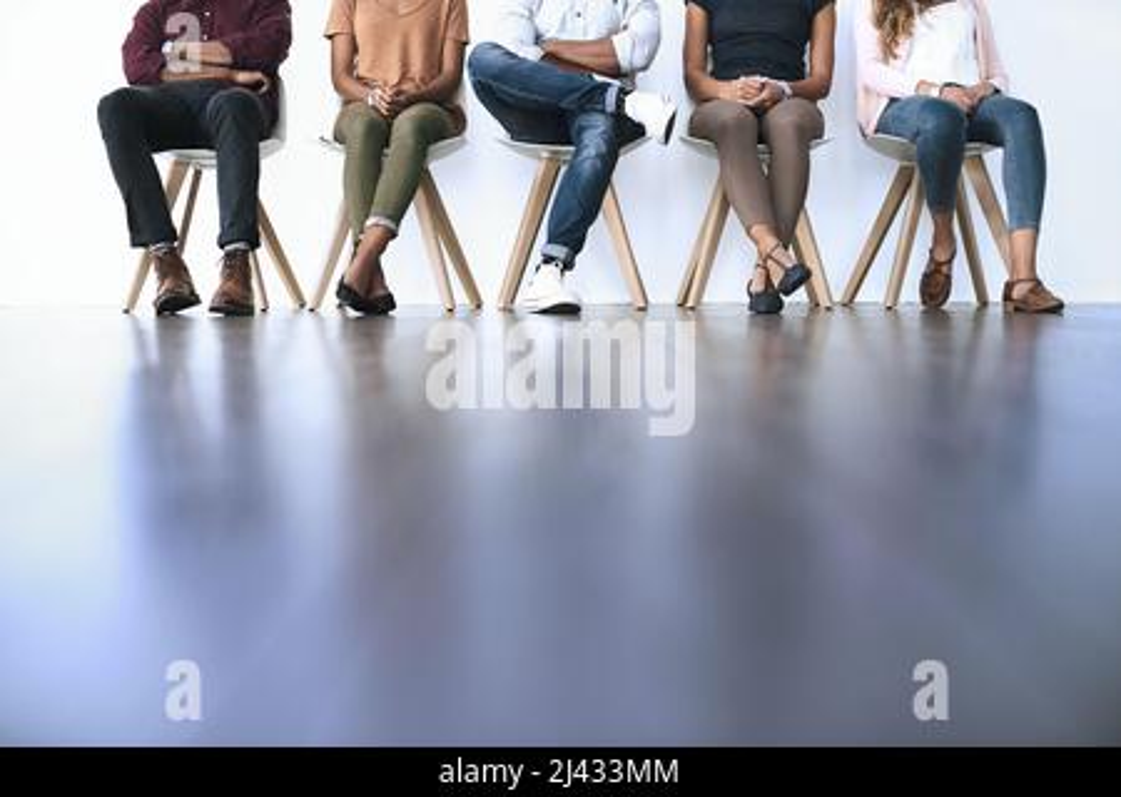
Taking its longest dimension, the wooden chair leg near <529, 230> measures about 0.45 m.
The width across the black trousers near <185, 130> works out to 0.44 m.
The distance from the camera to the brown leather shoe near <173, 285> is 4.08 m.
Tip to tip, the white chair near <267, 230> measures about 0.80 m.
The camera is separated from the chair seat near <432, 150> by 4.75 m.
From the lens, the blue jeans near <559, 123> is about 4.69 m away.
